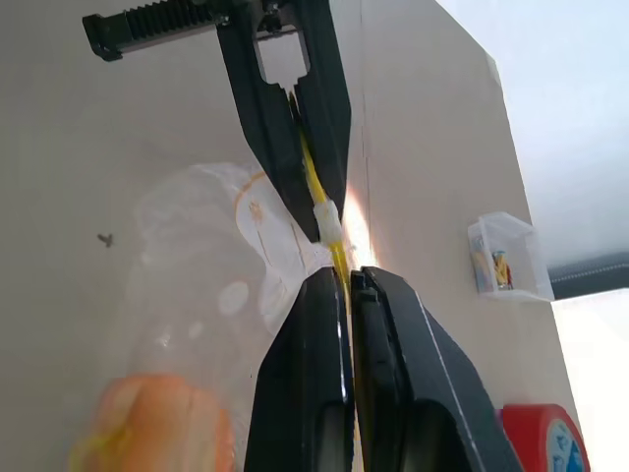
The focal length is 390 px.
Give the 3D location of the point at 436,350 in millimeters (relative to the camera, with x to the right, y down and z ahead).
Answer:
(22, 19, 65)

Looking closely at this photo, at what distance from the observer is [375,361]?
64mm

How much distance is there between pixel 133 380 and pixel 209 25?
0.162 meters

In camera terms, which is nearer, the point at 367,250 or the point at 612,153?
the point at 367,250

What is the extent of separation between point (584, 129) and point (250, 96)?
0.974m

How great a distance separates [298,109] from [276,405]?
85 mm

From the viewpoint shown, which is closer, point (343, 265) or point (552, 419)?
point (343, 265)

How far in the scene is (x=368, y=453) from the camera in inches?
2.61

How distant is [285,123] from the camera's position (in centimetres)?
11.3

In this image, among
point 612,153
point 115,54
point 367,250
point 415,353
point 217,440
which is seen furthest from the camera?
point 612,153

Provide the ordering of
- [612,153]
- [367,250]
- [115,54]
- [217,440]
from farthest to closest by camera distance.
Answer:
[612,153], [367,250], [217,440], [115,54]

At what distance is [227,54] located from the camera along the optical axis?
11.5 centimetres

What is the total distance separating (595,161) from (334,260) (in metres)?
0.964

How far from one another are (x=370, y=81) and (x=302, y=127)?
1.202ft

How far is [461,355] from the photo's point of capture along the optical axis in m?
0.065

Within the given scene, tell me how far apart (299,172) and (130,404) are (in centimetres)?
14.3

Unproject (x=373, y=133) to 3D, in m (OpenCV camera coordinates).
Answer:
(0.071, -0.109, 0.417)

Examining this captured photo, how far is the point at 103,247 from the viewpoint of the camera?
0.679ft

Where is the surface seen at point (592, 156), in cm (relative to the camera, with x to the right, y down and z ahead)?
(61.8, -16.9, 83.1)

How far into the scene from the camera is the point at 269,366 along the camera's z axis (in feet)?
0.219

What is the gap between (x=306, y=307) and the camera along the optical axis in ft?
0.246

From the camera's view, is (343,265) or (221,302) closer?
(343,265)

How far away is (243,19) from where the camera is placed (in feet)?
0.370
